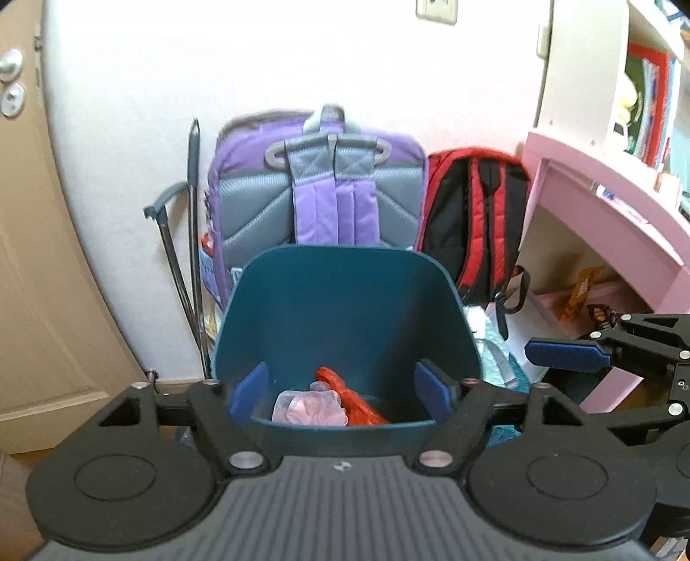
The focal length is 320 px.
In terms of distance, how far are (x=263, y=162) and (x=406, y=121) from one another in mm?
335

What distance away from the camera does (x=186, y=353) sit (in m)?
0.805

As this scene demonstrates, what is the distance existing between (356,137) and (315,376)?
0.358 m

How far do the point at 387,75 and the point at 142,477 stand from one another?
0.618m

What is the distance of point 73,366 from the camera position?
1.869 ft

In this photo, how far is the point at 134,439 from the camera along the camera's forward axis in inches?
2.26

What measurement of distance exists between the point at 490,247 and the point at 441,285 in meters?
0.350

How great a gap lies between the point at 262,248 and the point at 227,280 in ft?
0.282

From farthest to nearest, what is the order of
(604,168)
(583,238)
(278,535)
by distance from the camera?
(583,238) > (604,168) > (278,535)

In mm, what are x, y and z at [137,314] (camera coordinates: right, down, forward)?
(-507, 69, 691)

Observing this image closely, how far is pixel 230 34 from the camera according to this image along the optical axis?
1.261 feet

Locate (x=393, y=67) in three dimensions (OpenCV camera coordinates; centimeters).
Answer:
(9.5, -39.3, 47.6)

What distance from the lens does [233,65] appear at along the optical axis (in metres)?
0.423

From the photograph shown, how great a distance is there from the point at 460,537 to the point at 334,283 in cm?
37.4

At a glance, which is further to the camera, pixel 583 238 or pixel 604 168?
pixel 583 238

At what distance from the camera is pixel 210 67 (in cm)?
41.3

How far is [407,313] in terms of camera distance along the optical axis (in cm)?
41.3

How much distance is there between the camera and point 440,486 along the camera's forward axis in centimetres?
5.0

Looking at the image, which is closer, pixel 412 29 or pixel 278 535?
pixel 278 535

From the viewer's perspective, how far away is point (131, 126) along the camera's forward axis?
1.424ft

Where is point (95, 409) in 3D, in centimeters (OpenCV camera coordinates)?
(-69.0, 34.3, 66.3)

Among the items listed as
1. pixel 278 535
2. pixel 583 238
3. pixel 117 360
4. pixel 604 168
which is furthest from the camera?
pixel 117 360

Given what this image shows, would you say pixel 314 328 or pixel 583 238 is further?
pixel 583 238
